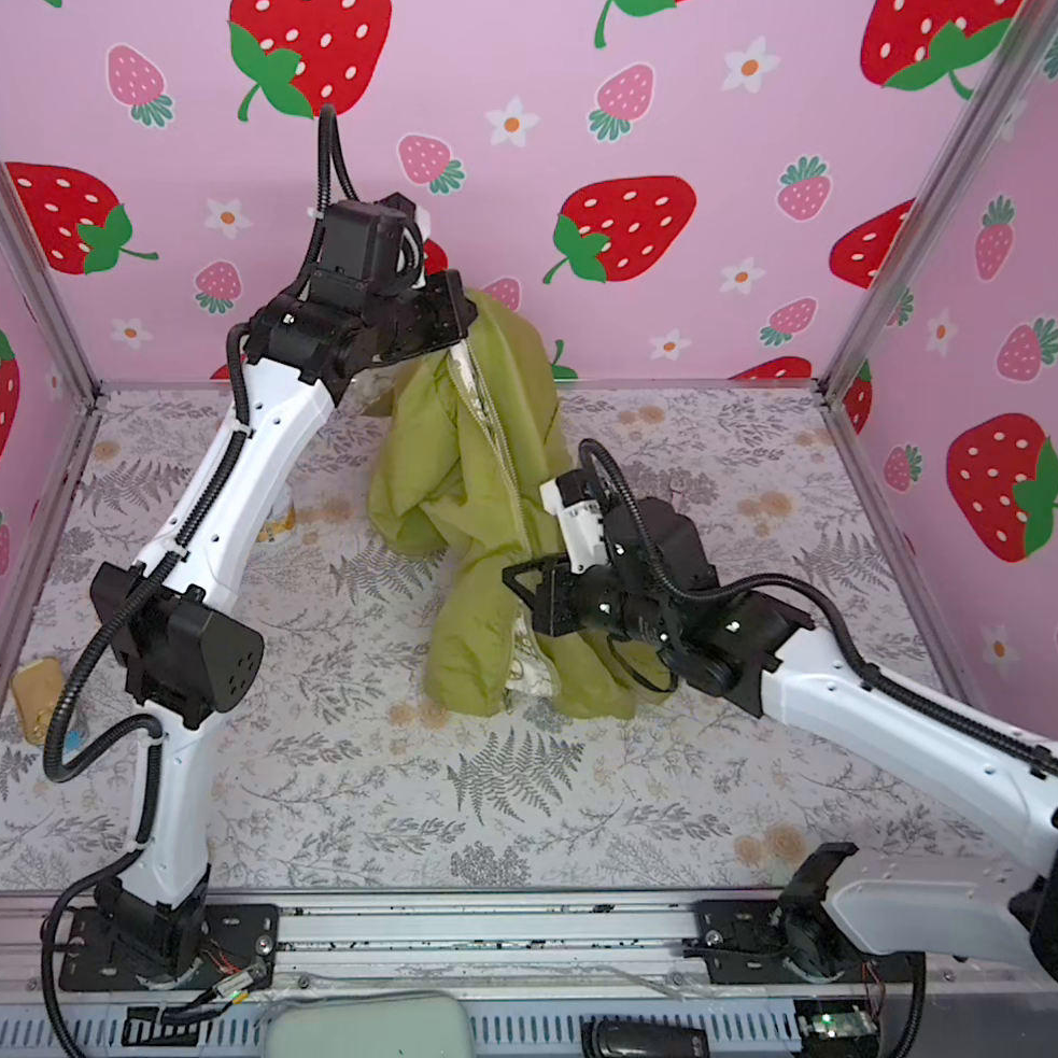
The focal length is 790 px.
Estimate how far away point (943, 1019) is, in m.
0.715
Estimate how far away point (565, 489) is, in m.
0.726
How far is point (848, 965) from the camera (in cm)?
69.1
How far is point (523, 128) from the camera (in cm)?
96.3
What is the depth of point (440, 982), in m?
0.746
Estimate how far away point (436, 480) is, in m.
0.887
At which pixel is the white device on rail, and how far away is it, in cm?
(334, 1025), 68.5 cm
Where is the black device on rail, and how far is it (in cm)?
(602, 1039), 71.2 cm
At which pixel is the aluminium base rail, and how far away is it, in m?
(744, 946), 0.751 m
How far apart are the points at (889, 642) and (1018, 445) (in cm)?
27.2
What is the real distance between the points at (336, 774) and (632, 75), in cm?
86.7
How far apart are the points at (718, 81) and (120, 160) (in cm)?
72.7
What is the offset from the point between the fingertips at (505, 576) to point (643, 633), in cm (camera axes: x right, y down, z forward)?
9.9, 2.6, -14.7
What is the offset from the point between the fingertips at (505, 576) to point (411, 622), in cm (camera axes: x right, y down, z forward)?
-9.8, 8.6, 18.6
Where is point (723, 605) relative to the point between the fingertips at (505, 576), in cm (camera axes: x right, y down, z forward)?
15.3, -0.4, -18.2
